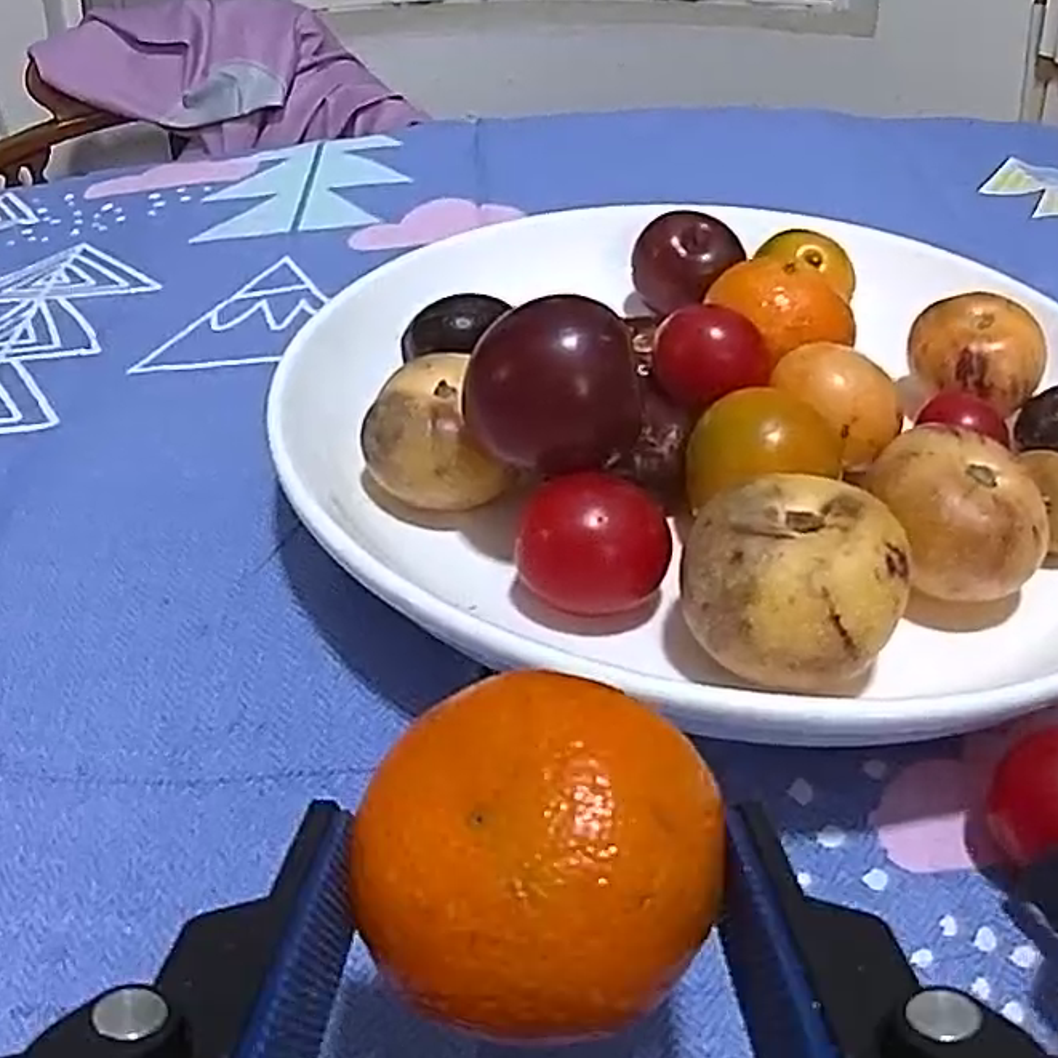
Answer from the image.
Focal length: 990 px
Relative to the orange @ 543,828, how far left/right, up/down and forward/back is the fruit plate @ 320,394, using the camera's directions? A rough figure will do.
Left: 6 centimetres, up: 8 centimetres, forward: 16 centimetres
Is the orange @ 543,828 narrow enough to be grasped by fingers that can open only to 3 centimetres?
No
